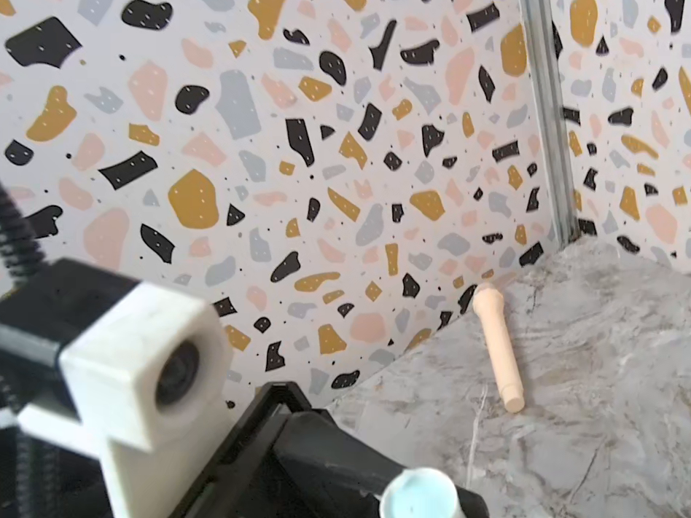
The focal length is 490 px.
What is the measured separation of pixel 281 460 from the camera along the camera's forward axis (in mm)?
187

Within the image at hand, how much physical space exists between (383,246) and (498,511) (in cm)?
42.0

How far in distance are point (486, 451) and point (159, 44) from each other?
0.565m

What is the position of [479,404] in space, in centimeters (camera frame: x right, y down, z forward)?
(17.2, 17.7, 60.3)

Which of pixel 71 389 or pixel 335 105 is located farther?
pixel 335 105

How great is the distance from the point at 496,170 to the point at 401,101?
0.193m

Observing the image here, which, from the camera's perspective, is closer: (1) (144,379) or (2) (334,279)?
(1) (144,379)

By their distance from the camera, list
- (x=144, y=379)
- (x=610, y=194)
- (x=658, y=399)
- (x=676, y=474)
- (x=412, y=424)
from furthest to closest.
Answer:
(x=610, y=194), (x=412, y=424), (x=658, y=399), (x=676, y=474), (x=144, y=379)

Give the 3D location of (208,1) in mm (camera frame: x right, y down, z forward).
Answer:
(-139, -265, 649)

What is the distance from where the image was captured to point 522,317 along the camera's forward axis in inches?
27.96

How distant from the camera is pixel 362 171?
74.3cm

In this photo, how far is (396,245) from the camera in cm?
78.6

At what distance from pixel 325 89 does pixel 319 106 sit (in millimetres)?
21

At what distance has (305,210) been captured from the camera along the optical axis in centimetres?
73.2

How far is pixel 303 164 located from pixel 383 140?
11.8 centimetres

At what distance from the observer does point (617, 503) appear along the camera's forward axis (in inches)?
16.38

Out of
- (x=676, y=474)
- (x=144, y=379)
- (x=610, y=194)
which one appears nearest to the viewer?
(x=144, y=379)

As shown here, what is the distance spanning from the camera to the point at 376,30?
2.306ft

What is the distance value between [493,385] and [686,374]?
9.54 inches

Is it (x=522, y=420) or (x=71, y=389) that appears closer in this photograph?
(x=71, y=389)

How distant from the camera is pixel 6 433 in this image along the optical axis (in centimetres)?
20.5

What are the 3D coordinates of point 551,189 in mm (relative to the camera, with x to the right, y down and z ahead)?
(371, -121, 845)

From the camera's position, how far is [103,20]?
2.054 feet
